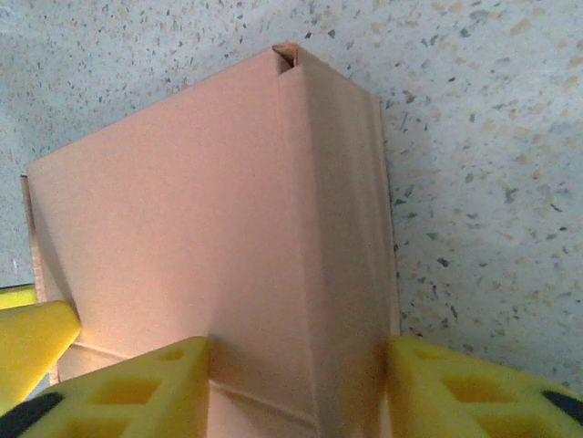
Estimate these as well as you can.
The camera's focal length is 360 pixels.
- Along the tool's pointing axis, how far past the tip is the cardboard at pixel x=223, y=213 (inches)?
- 0.2 in
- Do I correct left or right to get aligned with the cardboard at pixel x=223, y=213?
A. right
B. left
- B
